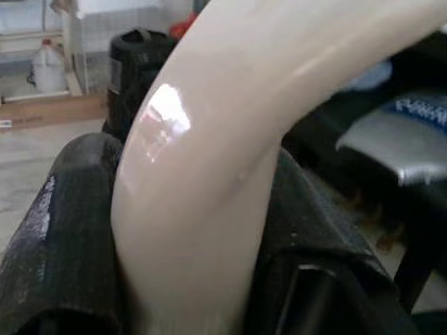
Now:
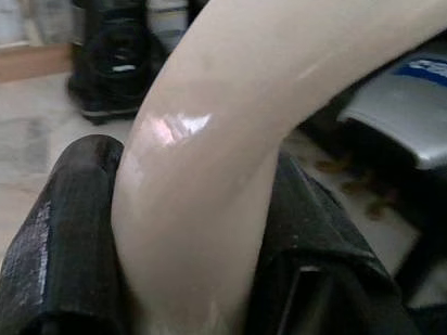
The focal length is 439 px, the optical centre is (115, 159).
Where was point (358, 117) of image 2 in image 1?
[352, 145]
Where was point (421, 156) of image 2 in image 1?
[401, 173]
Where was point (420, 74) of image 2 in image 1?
[403, 110]
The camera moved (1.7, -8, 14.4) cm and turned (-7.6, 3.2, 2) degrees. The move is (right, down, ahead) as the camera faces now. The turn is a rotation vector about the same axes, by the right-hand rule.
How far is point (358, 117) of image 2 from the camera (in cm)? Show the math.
Match in image 1: (352, 145)
Lens distortion: small
Corrected for the turn = (352, 145) rotated by (7.6, -3.2, -2) degrees = (323, 80)
Shift in y = 80 - 117 = -37 px
Pixels from centre = 80 - 159 = -79 px
Depth = (focal length × move down - pixels from centre × move ahead) / shift = (439 × (-8) - (-79) × 14.4) / (-37) = (-3512 - (-1137.6)) / (-37) = -2374.4 / (-37) = 64.2 cm
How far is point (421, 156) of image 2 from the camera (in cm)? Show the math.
Match in image 1: (401, 173)
Lens distortion: small
Corrected for the turn = (401, 173) rotated by (7.6, -3.2, -2) degrees = (368, 106)
Shift in x = 368 - 421 = -53 px
Pixels from centre = 368 - 115 = 253 px
Depth = (focal length × move right - pixels from centre × move ahead) / shift = (439 × 1.7 - 253 × 14.4) / (-53) = (746.3 - 3643.2) / (-53) = -2896.9 / (-53) = 54.7 cm
